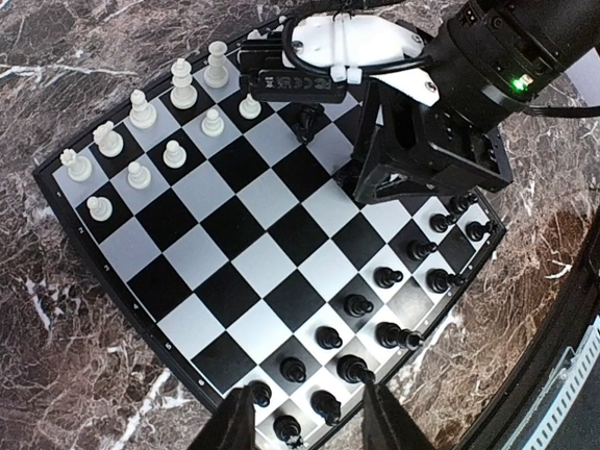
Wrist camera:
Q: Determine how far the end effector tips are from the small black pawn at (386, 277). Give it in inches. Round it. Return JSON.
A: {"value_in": 6}
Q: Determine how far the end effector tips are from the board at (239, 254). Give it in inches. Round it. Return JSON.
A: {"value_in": 6}
